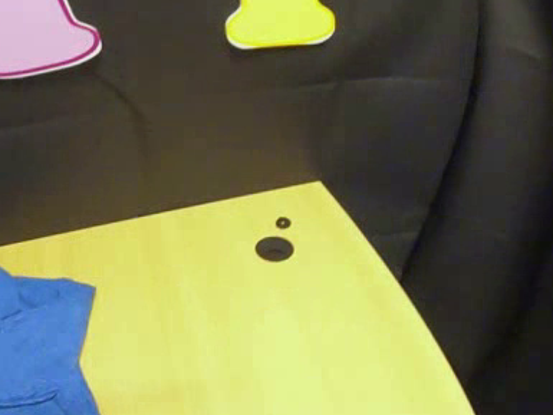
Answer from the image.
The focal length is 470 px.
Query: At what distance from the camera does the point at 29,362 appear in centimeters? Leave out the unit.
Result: 45.6
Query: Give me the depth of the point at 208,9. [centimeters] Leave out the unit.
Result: 52.6
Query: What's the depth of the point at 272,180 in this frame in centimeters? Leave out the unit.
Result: 78.9
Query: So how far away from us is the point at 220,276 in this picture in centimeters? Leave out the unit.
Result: 63.0
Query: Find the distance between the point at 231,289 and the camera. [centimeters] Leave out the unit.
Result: 60.9
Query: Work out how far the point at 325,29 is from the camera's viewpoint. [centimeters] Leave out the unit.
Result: 61.1
